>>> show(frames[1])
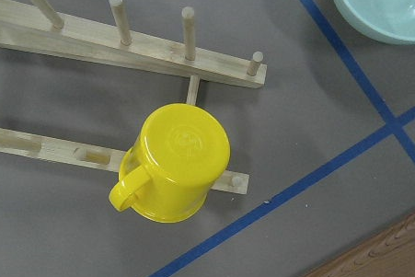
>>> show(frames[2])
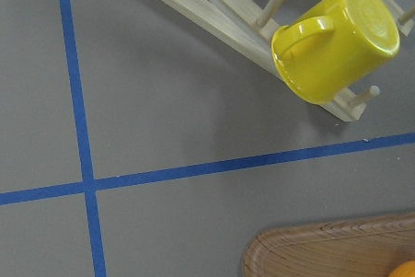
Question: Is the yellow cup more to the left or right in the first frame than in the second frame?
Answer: left

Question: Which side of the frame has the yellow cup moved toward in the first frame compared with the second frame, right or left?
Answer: left

